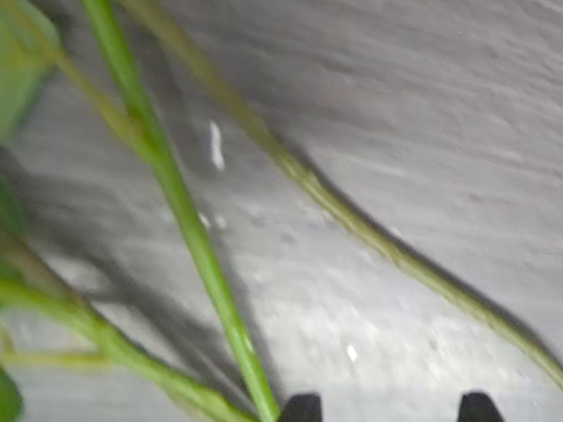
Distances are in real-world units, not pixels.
Point (298, 19) lies at a distance from point (88, 270) of about 74 millimeters.
In the depth comparison of point (460, 268) and point (298, 19), the closer one is point (298, 19).
From the viewpoint of this photo, point (255, 351) is 149 millimeters away.
The range from the camera to point (460, 314) is 153 millimeters.
